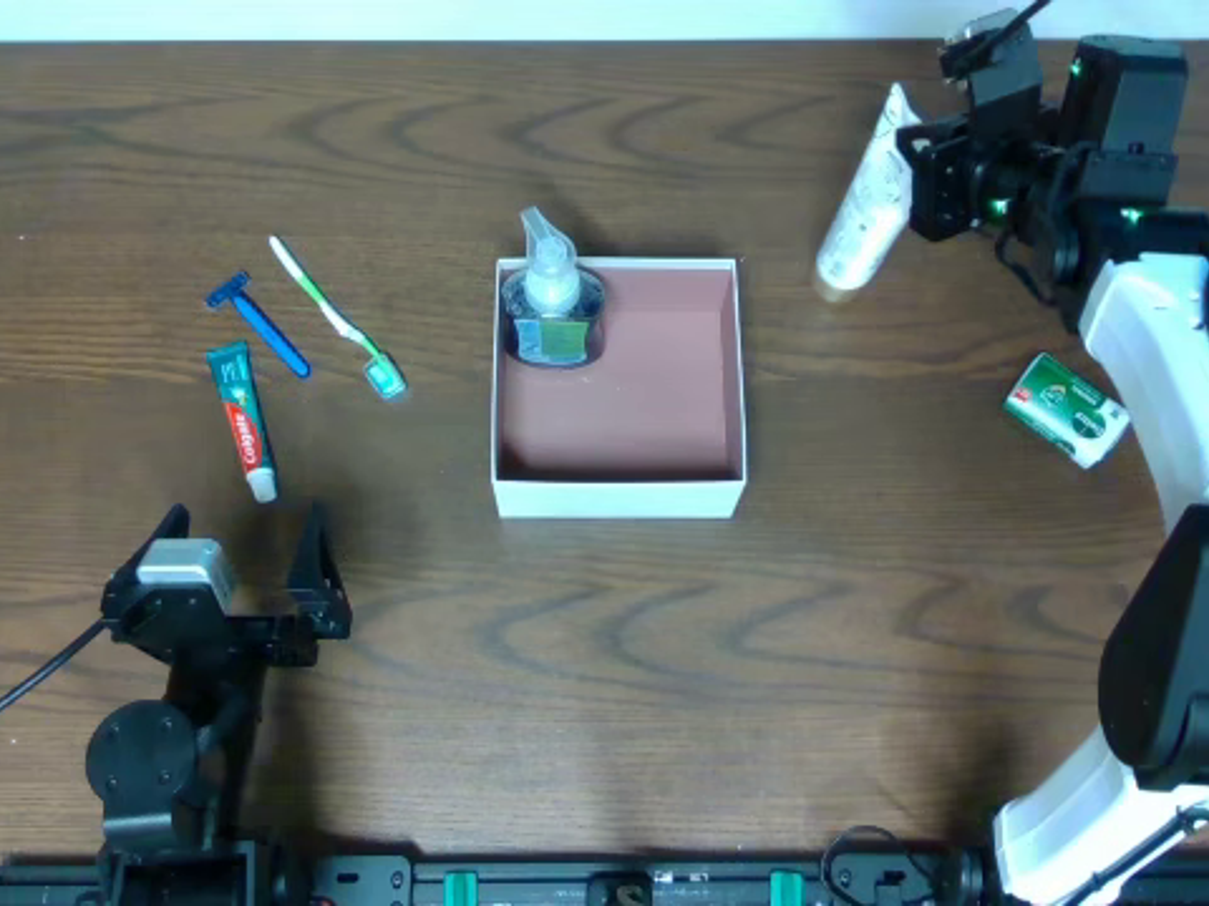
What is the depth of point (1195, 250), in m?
0.587
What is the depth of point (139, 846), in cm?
61.4
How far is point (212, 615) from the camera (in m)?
0.700
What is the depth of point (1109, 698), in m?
0.524
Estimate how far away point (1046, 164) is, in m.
0.710
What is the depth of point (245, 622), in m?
0.695
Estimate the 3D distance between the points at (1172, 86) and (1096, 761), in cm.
35.7
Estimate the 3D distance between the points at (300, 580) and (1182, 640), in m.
0.469
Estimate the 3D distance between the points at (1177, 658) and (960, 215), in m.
0.383
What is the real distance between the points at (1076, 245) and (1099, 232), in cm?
1.8
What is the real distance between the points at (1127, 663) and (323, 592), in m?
0.435
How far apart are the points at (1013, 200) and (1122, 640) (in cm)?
31.4
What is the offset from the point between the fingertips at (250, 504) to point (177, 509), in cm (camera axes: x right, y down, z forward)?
-4.7, 0.3, -0.4
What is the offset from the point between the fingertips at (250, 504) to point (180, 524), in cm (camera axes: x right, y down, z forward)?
-4.7, 1.3, 0.3
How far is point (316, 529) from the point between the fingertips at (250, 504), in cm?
6.1
